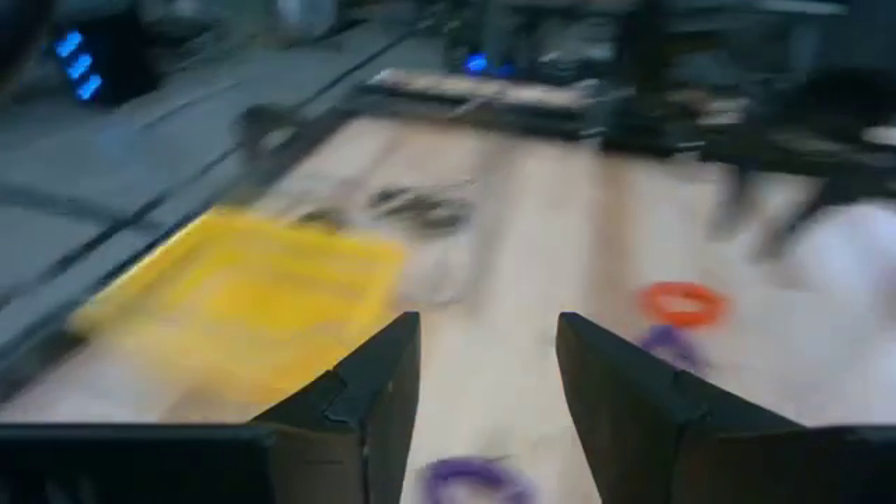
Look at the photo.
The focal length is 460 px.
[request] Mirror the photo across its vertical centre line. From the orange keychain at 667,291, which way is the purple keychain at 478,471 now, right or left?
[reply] right
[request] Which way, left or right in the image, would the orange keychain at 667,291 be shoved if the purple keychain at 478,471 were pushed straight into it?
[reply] right
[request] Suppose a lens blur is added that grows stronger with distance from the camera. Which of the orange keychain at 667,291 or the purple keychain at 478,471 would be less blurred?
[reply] the purple keychain
